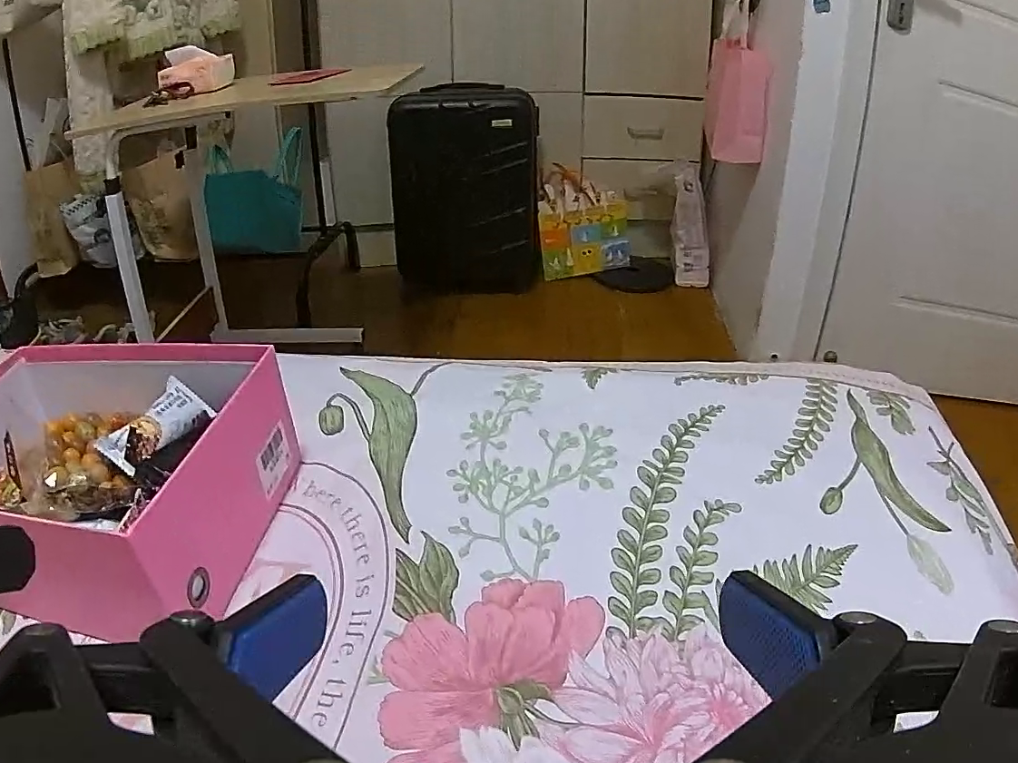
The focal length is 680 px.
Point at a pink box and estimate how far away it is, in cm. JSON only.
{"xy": [185, 552], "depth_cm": 35.9}
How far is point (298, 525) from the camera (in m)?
0.474
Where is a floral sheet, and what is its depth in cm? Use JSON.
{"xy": [523, 543], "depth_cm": 45.2}
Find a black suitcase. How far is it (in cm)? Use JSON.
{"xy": [463, 141], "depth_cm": 152.8}
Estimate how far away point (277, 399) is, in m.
0.474
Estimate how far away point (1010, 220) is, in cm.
114.3
